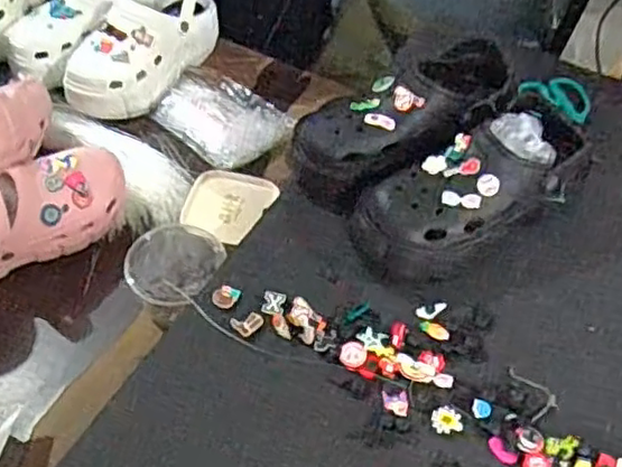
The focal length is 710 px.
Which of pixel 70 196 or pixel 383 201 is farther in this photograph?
pixel 70 196

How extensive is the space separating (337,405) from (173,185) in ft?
1.388

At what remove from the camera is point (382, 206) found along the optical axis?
0.729m

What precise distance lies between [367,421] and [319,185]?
26.7 centimetres

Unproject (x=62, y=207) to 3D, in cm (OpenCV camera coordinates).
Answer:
(-29.1, -3.0, 82.2)

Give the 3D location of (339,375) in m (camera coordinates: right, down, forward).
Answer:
(0.027, 0.137, 0.678)

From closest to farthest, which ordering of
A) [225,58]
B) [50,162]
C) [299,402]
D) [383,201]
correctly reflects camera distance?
[299,402] → [383,201] → [50,162] → [225,58]

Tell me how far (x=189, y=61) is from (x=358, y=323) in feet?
1.824

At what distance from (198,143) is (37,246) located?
10.94 inches

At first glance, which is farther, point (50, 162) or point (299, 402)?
point (50, 162)

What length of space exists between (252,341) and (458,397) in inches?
7.99

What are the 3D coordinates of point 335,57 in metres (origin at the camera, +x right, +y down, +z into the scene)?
(0.039, -0.291, 1.230)

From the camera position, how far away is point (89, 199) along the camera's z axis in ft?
2.777

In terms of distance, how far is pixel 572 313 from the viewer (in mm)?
732

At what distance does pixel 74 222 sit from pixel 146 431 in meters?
0.313

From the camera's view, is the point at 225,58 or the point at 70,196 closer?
the point at 70,196

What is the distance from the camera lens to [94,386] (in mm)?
795

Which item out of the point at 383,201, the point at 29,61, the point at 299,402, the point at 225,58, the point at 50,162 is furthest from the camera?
the point at 225,58

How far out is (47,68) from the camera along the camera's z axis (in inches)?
40.79

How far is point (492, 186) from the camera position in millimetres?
728

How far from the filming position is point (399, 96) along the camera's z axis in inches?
31.01

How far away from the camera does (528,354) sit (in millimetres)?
701

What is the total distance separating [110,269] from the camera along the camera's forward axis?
91.2 cm
